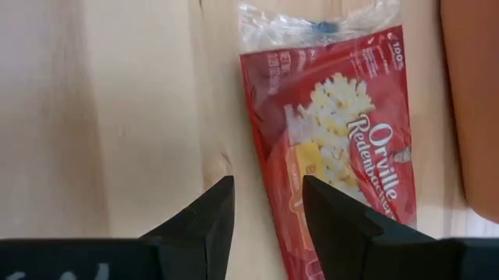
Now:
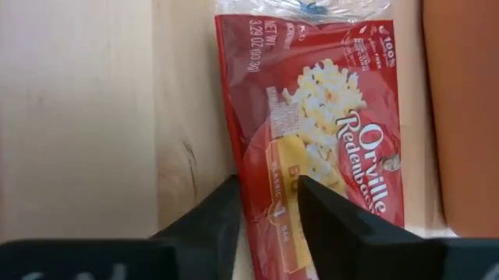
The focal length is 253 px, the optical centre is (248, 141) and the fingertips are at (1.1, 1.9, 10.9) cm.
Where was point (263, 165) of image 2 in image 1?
[283, 167]
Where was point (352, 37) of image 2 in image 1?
[361, 49]
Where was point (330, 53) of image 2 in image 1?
[340, 67]
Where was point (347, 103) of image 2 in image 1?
[356, 108]
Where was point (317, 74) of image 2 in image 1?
[328, 88]
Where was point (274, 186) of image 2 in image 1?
[293, 183]
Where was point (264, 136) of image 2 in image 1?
[284, 144]
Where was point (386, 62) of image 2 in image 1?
[394, 66]
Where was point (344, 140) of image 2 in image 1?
[355, 140]
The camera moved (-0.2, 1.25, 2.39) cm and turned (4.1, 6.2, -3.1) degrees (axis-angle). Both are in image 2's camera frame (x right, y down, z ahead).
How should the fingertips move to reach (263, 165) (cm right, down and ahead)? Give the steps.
Same point in image 1: (283, 167)
Lens distortion: small
With the camera's turn undone = (283, 167) rotated by (-4.1, -6.2, 3.1) degrees = (254, 186)
Shift in y = 186 - 165 = 21 px
Pixels from centre = 186 - 141 = 45 px
Depth = (focal length · move down - pixels from centre · move ahead) / shift = (253 · 1.25 - 45 · 2.39) / 21 = (316.25 - 107.55) / 21 = 208.7 / 21 = 9.9 cm
Right of the camera = (x - centre x) · depth / focal length = (263 - 248) · 9.9 / 253 = 0.6 cm
Down from the camera = (y - centre y) · depth / focal length = (165 - 141) · 9.9 / 253 = 0.9 cm
Offset = (right, down, depth) - fingertips = (0.6, 0.9, 9.9) - (1.1, 1.9, 10.9) = (-0.5, -1.0, -1.0) cm
If I closed now, would that point be between the fingertips? maybe
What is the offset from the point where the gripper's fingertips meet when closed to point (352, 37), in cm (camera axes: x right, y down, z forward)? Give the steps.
Same point in image 1: (361, 49)
Lens distortion: small
With the camera's turn undone = (361, 49) rotated by (-4.1, -6.2, 3.1) degrees = (332, 77)
Shift in y = 77 - 37 = 40 px
Pixels from centre = 77 - 141 = -64 px
Depth = (focal length · move down - pixels from centre · move ahead) / shift = (253 · 1.25 - (-64) · 2.39) / 40 = (316.25 - (-152.96)) / 40 = 469.21 / 40 = 11.7 cm
Right of the camera = (x - centre x) · depth / focal length = (352 - 248) · 11.7 / 253 = 4.8 cm
Down from the camera = (y - centre y) · depth / focal length = (37 - 141) · 11.7 / 253 = -4.8 cm
Offset = (right, down, depth) - fingertips = (4.8, -4.8, 11.7) - (1.1, 1.9, 10.9) = (3.7, -6.7, 0.8) cm
If I closed now, would that point be between the fingertips? no
